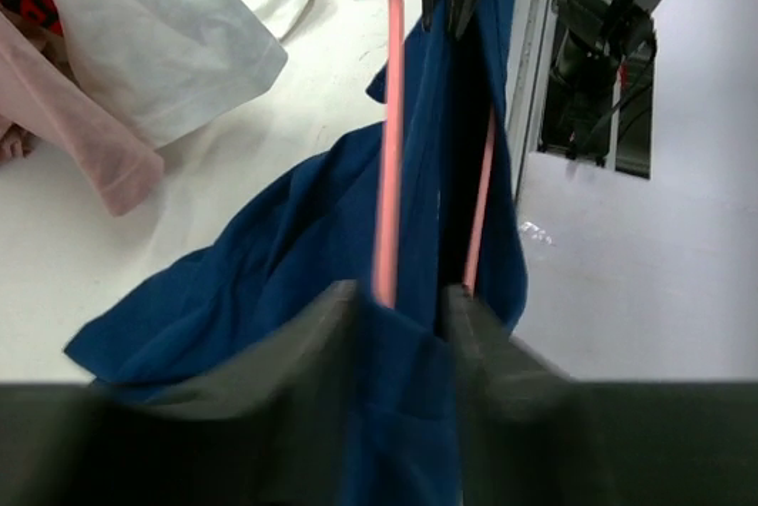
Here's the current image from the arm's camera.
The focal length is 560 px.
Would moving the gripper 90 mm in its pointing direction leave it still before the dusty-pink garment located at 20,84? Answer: Yes.
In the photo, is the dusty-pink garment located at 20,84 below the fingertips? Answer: No.
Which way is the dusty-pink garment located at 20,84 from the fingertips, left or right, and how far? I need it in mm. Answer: left 253
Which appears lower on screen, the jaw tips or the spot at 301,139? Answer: The jaw tips.
